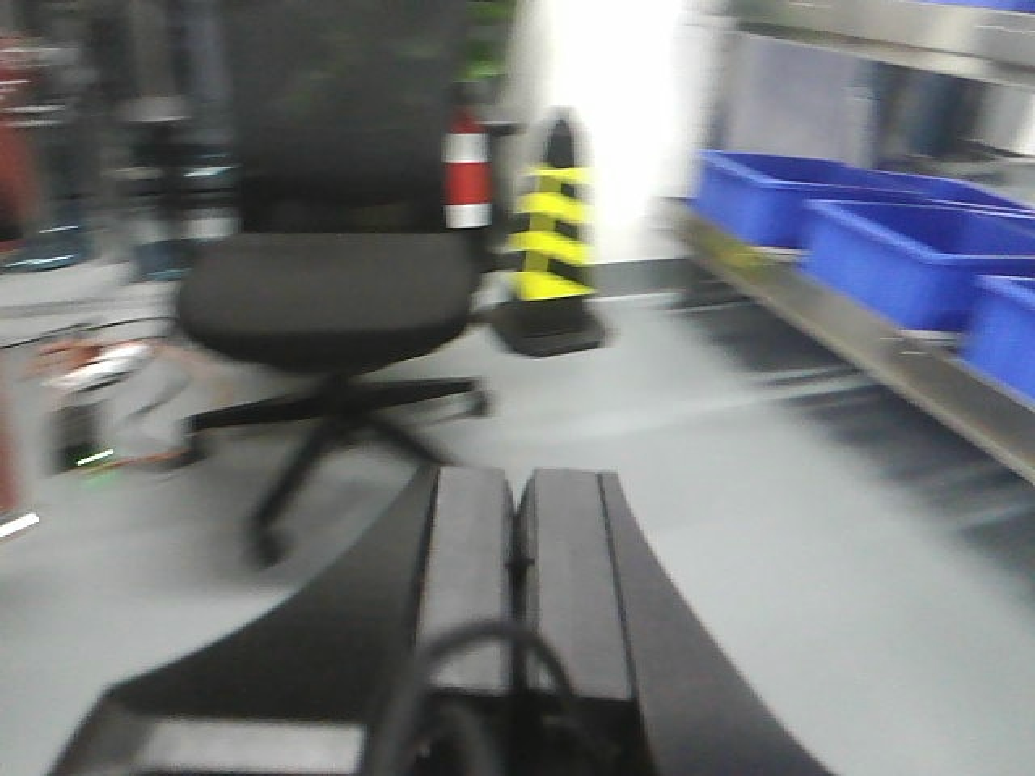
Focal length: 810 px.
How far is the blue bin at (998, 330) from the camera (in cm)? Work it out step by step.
Physical size ~ 16.4 cm
Opposite edges: (998, 277), (998, 380)
Size in pixels = 380 - 277 = 103 px
Distance = focal length * physical size / size in pixels = 810 * 16.4 / 103 = 129.0 cm
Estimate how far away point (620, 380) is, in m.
2.050
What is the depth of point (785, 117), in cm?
230.2
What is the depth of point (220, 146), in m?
1.675
